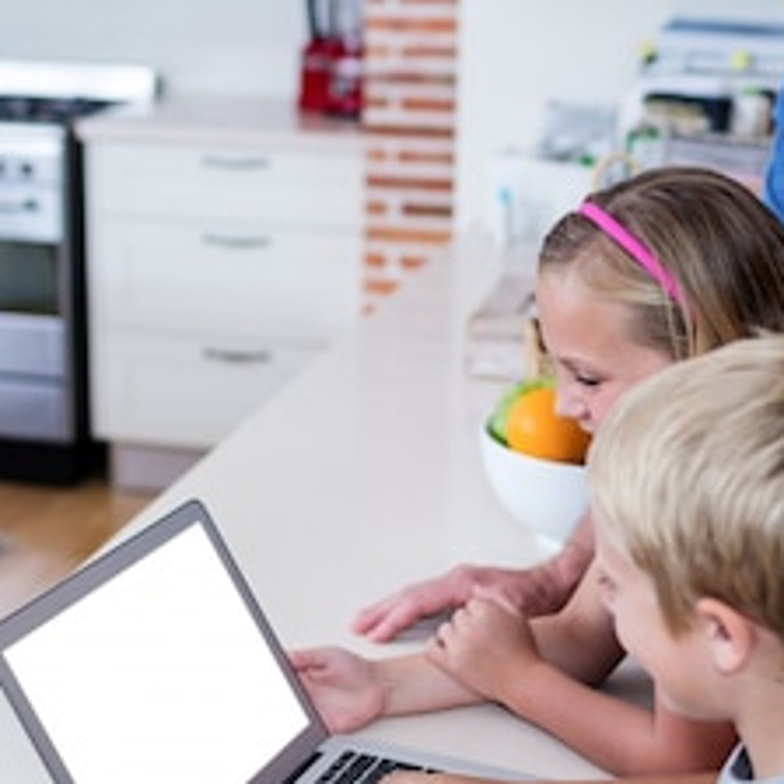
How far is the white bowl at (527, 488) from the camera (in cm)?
195.6
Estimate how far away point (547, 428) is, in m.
1.947
